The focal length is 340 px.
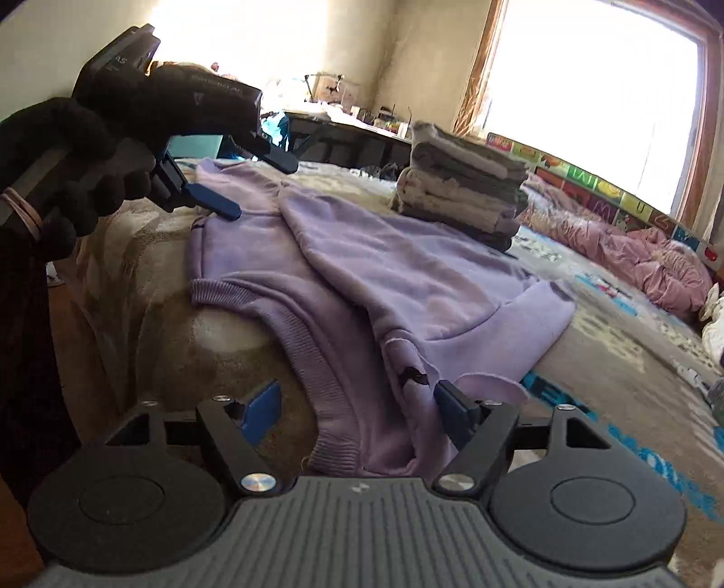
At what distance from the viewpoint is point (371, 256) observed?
29.2 centimetres

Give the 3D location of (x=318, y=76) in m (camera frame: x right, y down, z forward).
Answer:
(-0.236, -1.415, 1.725)

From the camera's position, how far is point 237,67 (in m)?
1.40

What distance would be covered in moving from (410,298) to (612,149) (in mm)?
1922

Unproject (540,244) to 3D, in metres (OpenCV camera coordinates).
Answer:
(0.568, -0.188, 0.924)

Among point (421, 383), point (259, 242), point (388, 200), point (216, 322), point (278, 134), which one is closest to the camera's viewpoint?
point (421, 383)

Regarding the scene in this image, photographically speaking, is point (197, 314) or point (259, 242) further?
point (259, 242)

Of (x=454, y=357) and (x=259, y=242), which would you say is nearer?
(x=454, y=357)

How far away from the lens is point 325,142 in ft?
6.89

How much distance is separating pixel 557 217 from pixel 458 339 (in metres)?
1.44

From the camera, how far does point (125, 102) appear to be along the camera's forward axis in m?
0.14

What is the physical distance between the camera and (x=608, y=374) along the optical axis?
262 mm

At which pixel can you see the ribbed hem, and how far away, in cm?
(322, 364), 17.3 cm

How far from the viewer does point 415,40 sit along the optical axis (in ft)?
6.06

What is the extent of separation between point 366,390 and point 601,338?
0.36 m

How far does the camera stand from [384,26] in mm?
1866

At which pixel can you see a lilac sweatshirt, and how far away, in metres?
[407, 290], 0.250 metres

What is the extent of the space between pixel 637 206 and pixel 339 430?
1.88 metres

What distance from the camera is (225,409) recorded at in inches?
3.54
